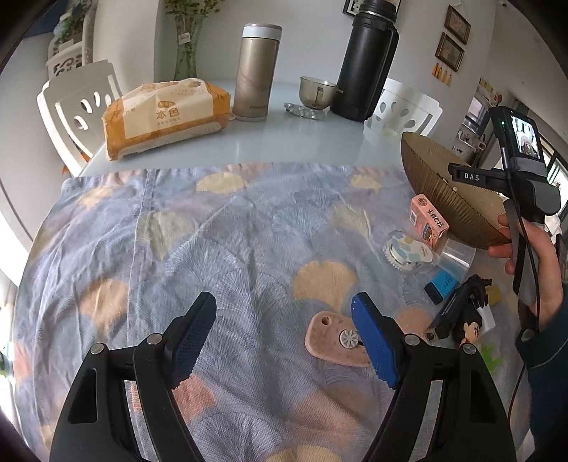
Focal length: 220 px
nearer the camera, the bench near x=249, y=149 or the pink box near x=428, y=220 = the pink box
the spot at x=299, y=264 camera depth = 17.7 centimeters
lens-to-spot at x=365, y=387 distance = 11.7 centimeters
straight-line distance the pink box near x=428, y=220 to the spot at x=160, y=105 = 38.1 centimeters
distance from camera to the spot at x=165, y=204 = 19.0 centimeters
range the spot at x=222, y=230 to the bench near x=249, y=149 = 15.9 centimeters
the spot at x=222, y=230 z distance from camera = 18.3 centimeters
